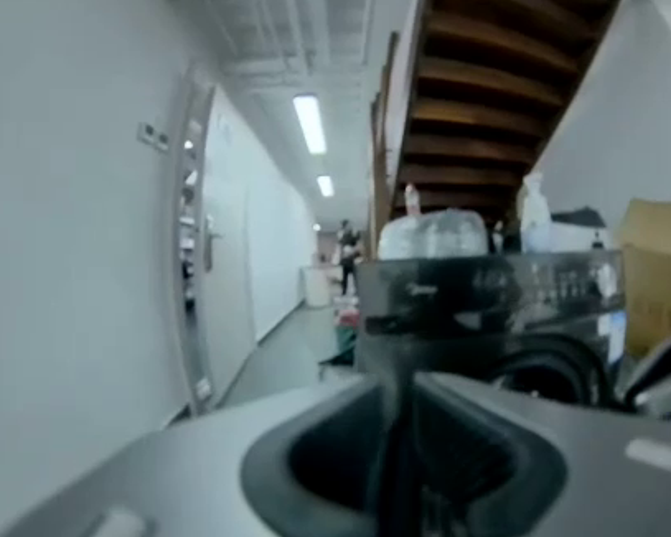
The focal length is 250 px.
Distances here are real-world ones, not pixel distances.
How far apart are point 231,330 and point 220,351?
0.25 metres

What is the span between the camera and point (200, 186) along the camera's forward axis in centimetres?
138.4

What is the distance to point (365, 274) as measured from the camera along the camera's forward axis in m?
0.40

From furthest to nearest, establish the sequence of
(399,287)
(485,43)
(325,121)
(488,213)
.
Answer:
(325,121), (488,213), (485,43), (399,287)

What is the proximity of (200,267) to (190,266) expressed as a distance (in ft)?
0.24

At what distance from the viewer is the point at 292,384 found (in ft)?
5.64

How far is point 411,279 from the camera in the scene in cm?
37.8

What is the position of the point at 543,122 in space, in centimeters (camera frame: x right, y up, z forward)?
(156.5, 116.0, 130.9)

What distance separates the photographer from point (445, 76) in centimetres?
112.4

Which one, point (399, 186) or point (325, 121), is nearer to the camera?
point (399, 186)

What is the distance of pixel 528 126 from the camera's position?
1321 mm

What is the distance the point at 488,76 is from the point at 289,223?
3147mm

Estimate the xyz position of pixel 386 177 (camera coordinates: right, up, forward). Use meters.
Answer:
(0.423, 0.798, 2.031)

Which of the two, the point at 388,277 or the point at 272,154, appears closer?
the point at 388,277

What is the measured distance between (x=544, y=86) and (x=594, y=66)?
403 mm

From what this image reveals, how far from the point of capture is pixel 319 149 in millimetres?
2909

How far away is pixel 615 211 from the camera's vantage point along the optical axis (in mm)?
942

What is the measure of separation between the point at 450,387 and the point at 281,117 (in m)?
3.15

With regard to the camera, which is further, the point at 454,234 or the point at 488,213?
the point at 488,213

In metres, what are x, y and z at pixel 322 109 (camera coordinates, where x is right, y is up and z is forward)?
(-0.196, 1.627, 2.313)

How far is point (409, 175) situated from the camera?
181.1cm

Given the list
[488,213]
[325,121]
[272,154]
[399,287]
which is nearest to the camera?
[399,287]

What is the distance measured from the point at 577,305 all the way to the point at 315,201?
12.379ft
